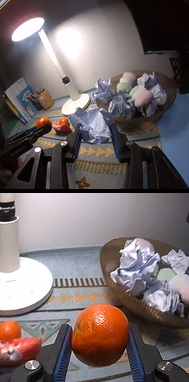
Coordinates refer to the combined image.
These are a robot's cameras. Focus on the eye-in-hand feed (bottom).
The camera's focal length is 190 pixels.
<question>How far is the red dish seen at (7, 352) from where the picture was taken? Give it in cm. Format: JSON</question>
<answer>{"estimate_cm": 18.0}</answer>
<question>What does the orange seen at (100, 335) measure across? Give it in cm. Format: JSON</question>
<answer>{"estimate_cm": 3.1}</answer>
